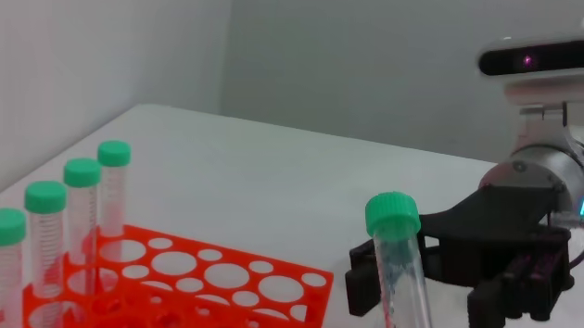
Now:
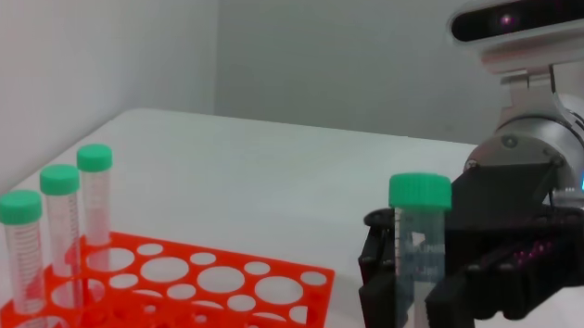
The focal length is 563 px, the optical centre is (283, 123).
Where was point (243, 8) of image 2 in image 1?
[255, 11]
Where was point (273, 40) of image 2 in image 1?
[283, 44]
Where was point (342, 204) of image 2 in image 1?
[344, 209]
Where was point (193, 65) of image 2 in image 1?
[203, 64]
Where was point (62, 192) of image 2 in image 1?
[83, 184]
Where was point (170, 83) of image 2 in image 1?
[180, 81]
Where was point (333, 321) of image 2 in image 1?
[330, 320]
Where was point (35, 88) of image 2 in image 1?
[54, 81]
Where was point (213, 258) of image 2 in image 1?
[220, 254]
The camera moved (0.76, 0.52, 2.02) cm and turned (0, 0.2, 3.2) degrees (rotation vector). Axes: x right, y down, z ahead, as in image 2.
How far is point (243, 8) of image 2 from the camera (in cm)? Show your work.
In image 1: (255, 11)
Lens distortion: small
Corrected for the turn = (255, 11) rotated by (0, -0.2, -3.2) degrees = (247, 13)
Disparity in y = 13 - 8 = 5 px, too small to triangulate
Depth ≈ 106.3 cm
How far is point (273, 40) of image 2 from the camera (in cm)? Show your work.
In image 1: (283, 44)
Lens distortion: small
Corrected for the turn = (283, 44) rotated by (0, -0.2, -3.2) degrees = (277, 44)
Disparity in x = 277 - 273 = 4 px, too small to triangulate
Depth ≈ 106.7 cm
